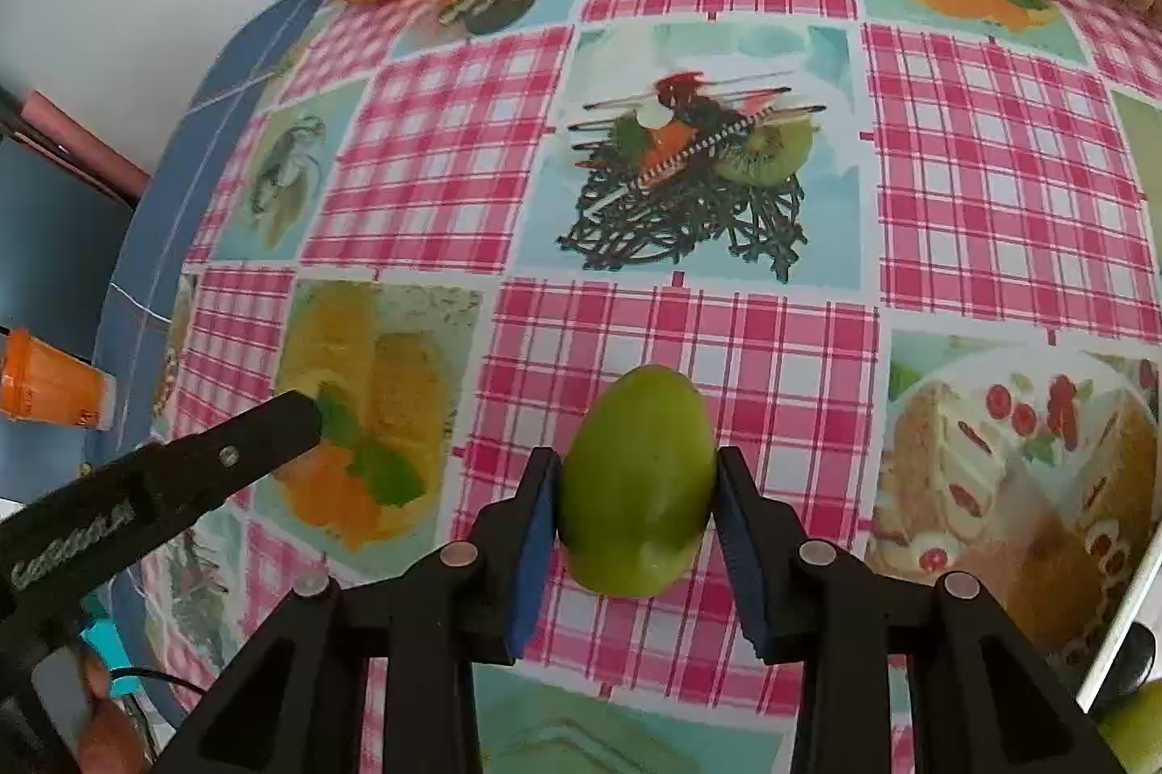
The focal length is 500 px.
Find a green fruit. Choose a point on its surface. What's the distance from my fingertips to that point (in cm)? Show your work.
Where the fingertips would meet: at (634, 470), depth ≈ 12.9 cm
Green fruit: at (635, 491), depth ≈ 10.2 cm
Forward = object depth - fingertip depth = 10.2 - 12.9 = -2.7 cm
Right of the fingertips ≈ 0.0 cm
Down from the fingertips ≈ -0.3 cm
Straight-line distance = √(forward² + right² + down²) = √((-2.7)² + 0.0² + (-0.3)²) = 2.7 cm
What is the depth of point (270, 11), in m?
0.369
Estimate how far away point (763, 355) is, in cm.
13.7
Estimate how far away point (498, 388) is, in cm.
15.6
